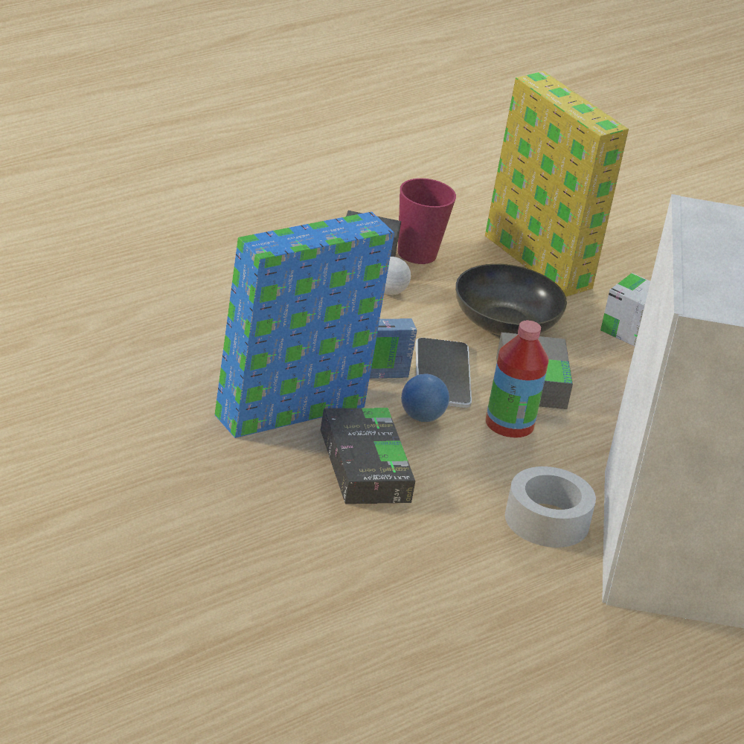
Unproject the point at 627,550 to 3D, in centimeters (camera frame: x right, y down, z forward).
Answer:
(32.2, 22.4, 318.7)

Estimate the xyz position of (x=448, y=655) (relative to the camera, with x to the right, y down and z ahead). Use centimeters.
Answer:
(9.4, 34.8, 311.0)

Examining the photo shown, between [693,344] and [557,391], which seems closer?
[693,344]

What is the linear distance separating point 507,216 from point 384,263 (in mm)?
562

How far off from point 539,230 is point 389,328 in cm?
41.4

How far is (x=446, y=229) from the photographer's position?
397.0 centimetres

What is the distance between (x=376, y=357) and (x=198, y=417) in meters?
0.28

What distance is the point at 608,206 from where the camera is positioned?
12.460ft

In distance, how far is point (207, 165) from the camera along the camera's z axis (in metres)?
4.03

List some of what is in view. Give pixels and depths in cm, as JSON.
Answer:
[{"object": "box", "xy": [367, 455], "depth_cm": 336.9}]

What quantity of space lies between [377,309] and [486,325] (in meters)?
0.30

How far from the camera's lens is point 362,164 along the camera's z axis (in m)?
4.11

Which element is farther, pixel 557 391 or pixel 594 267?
pixel 594 267

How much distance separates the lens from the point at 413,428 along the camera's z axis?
350.4 cm

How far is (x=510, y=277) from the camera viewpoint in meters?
3.82

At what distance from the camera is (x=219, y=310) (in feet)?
12.08

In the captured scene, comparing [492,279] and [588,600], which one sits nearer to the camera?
[588,600]

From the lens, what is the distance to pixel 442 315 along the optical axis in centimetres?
375.9
